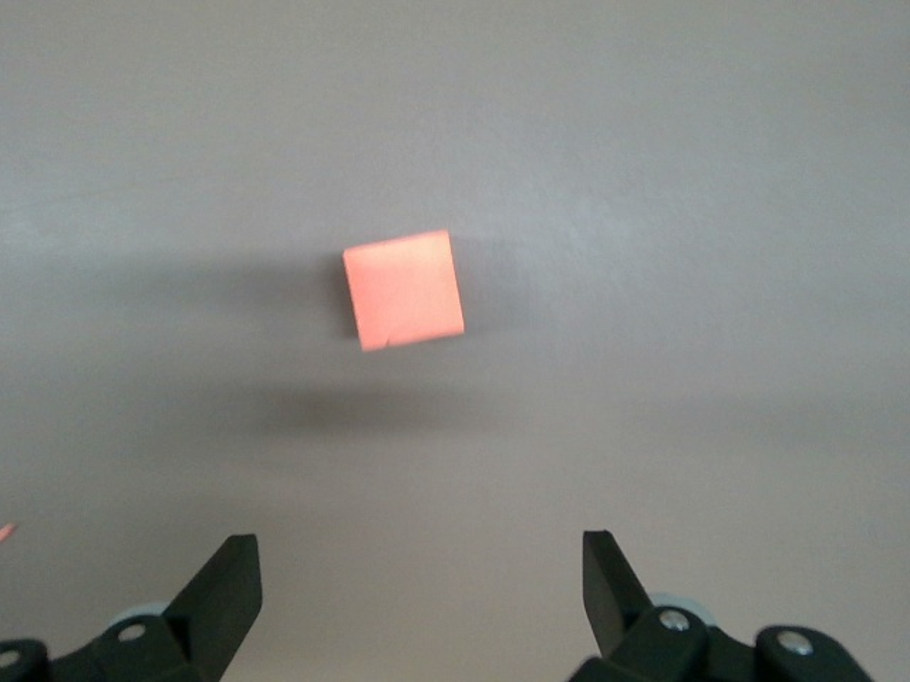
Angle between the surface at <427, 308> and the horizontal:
1 degree
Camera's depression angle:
82 degrees
